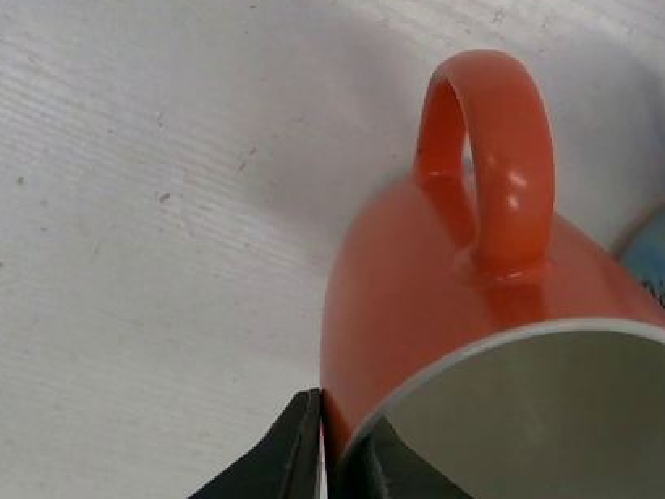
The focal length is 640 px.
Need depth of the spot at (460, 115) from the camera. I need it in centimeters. 14.0 centimeters
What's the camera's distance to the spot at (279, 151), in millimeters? 197 millimeters
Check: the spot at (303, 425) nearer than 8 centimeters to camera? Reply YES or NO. NO
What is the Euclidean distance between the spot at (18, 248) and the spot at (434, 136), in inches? 5.5 inches
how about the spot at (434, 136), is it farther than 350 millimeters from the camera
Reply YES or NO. NO
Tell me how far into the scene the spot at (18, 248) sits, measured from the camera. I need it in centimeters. 20.6 centimeters
